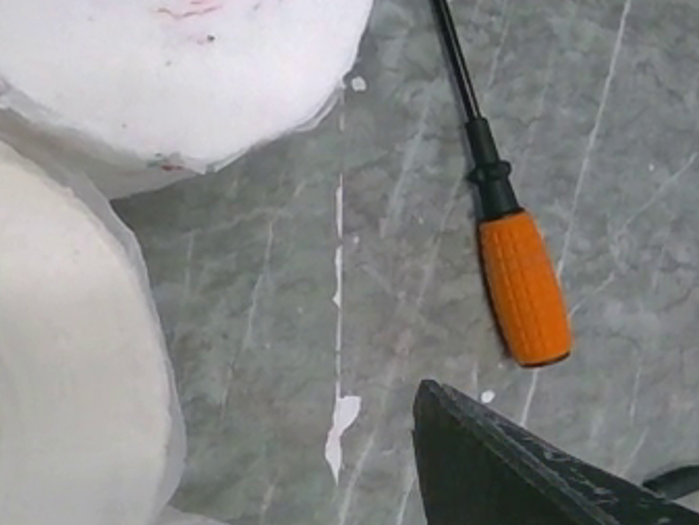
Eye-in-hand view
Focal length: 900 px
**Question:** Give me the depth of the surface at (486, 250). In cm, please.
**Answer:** 38.9 cm or so.

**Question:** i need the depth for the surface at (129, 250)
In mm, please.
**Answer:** 172 mm, roughly.

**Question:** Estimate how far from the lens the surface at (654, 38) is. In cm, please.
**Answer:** 50.4 cm from the camera.

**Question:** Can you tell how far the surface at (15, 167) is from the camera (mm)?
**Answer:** The depth is 155 mm.

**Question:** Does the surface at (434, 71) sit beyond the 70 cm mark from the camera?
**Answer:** no

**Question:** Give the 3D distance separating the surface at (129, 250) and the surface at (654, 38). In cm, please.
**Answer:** Estimated: 40.3 cm.

